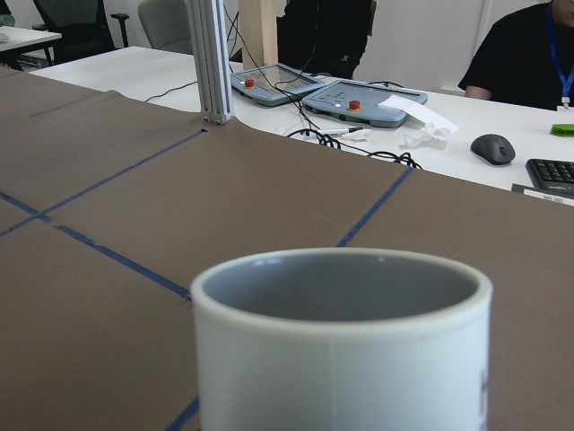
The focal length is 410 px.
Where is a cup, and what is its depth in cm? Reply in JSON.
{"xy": [319, 338], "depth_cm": 9.8}
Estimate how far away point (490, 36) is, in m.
1.416
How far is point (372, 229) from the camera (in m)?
0.539
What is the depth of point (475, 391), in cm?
11.2
